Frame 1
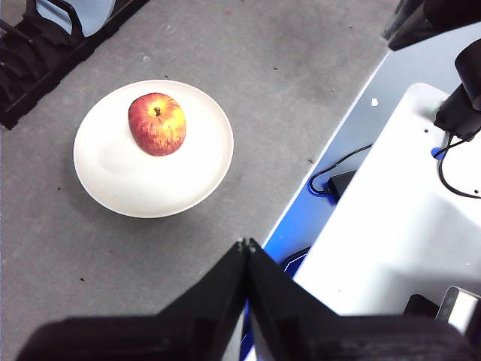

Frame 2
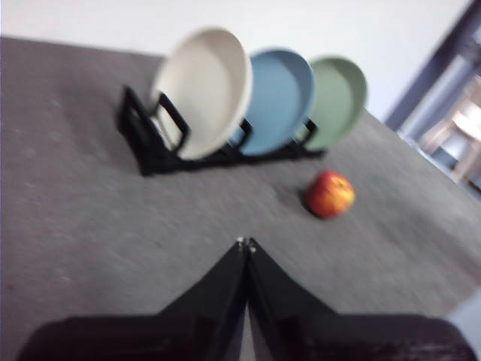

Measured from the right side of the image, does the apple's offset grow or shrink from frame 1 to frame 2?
shrink

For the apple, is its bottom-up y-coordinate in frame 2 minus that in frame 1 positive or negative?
negative

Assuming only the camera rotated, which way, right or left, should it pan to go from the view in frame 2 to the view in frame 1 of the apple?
right

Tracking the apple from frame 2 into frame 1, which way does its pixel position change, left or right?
left

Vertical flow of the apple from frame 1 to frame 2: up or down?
down

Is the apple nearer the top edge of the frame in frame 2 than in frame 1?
no

